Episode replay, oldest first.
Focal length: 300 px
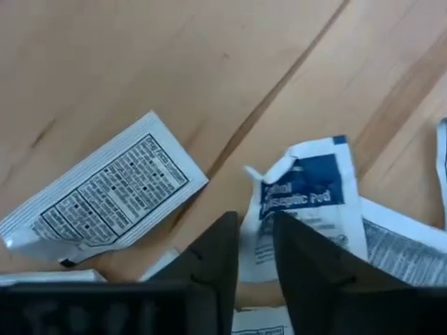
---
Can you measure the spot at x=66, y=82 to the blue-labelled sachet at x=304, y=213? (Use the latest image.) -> Best guess: 9.3 centimeters.
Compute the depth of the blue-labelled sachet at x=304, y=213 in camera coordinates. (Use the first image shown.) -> Estimated at 10.6 centimeters.
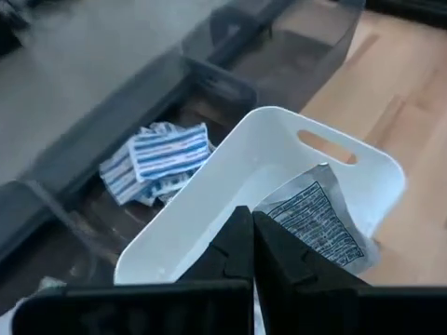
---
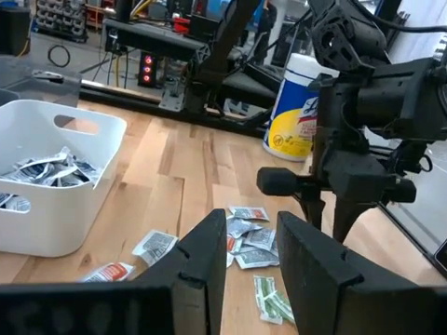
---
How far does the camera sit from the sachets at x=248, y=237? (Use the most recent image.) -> Around 36.1 centimeters.
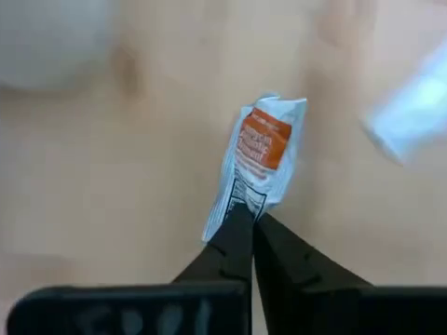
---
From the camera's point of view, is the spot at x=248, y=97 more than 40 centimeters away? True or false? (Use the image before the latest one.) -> true
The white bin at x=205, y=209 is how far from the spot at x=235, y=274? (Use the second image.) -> The distance is about 21.7 centimeters.
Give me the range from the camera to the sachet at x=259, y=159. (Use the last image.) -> It's 10.3 centimeters away.
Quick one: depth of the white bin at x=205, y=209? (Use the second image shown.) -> Maybe 27.7 centimeters.
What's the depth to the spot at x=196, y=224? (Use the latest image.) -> 10.5 centimeters, roughly.
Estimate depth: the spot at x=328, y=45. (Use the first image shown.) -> It's about 10.4 centimeters away.
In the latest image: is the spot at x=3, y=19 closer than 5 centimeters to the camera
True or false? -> false
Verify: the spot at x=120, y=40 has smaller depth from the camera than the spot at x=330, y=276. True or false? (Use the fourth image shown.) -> false
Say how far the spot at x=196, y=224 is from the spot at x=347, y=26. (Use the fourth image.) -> They're about 8.7 centimeters apart.
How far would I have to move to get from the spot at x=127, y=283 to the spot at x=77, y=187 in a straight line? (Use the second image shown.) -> Around 14.8 centimeters, point to point.
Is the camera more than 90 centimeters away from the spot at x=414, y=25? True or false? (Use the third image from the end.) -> false
